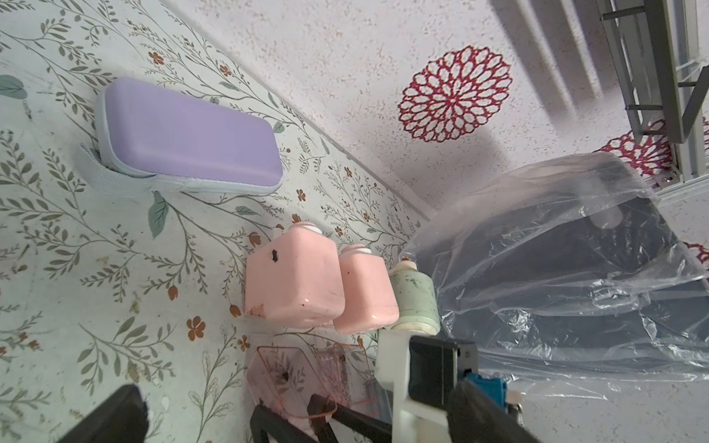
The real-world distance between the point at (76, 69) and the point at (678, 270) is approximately 21 in.
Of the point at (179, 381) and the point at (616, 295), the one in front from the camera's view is the point at (179, 381).
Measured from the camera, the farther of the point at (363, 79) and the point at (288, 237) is the point at (363, 79).
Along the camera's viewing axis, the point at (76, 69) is 9 in out.
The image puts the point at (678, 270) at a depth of 13 in.
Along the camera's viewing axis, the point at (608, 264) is 14 in out.
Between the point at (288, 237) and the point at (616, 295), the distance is 12 in.
